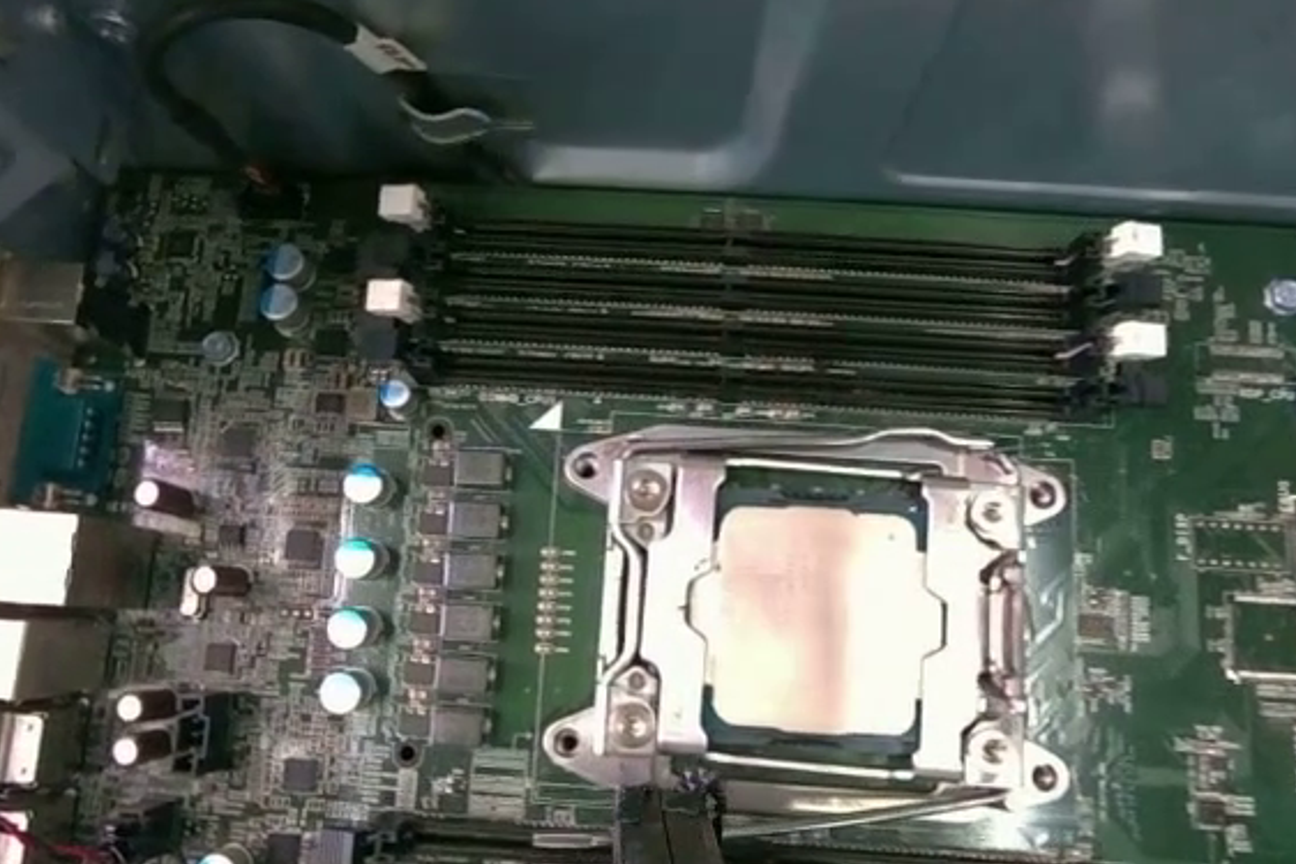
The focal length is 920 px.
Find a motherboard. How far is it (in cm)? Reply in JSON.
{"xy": [543, 498], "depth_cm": 19.2}
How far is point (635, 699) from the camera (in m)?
0.180
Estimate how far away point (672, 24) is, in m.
0.154
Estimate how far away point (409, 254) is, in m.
0.184
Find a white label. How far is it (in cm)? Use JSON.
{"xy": [383, 54], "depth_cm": 16.3}
